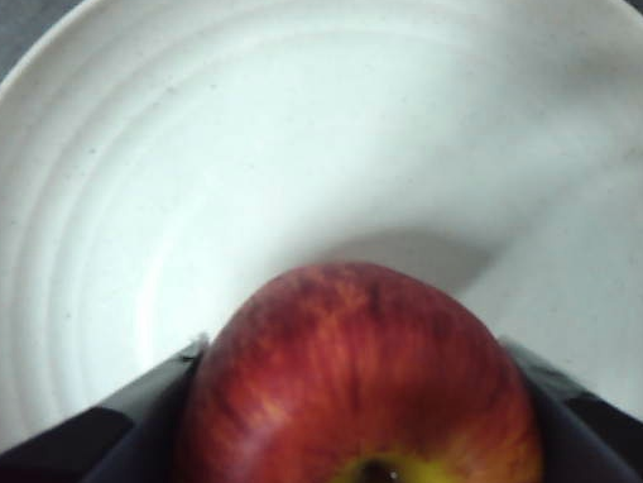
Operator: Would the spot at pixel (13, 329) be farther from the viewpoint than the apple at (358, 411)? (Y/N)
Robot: Y
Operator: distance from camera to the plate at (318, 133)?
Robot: roughly 0.140 m
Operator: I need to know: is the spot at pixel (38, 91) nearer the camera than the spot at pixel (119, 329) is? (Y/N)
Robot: Y
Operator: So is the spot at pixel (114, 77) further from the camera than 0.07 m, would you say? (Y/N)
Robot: Y
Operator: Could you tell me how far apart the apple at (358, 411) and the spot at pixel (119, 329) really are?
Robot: roughly 0.087 m
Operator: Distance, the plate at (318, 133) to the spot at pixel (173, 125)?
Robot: roughly 0.034 m
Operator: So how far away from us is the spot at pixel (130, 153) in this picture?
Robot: roughly 0.139 m
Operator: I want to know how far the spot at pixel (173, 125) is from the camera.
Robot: roughly 0.138 m
